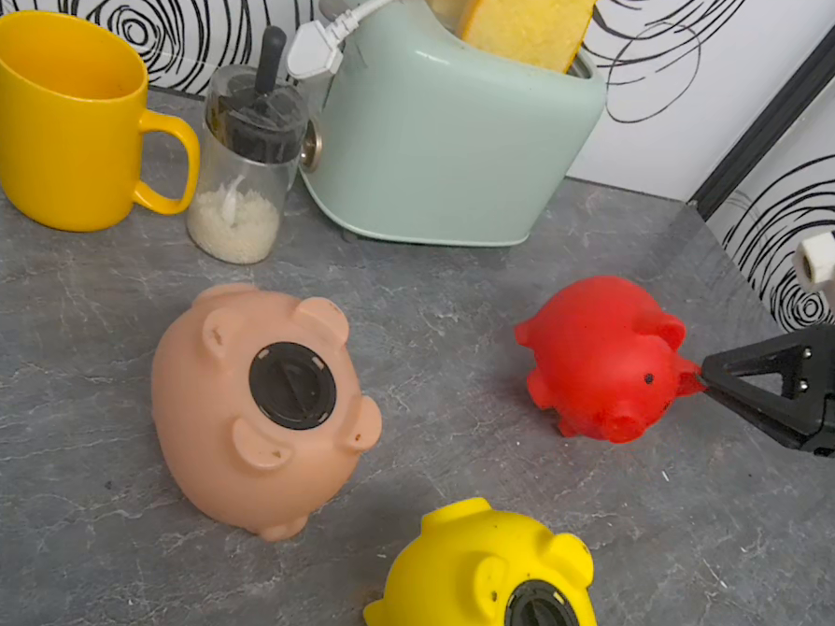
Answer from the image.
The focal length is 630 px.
Width across the red pig, please. (Unit: m)
About 0.112 m.

Estimate the pale pink piggy bank's real width, not how big it looks in the image. (Unit: m)
About 0.109 m.

Which of the pale pink piggy bank and the red pig is at the front, depth-wise?
The pale pink piggy bank.

Could you tell me how far apart the red pig at (615, 372) and the pale pink piggy bank at (265, 419) really are? (Unit: m)
About 0.251 m.

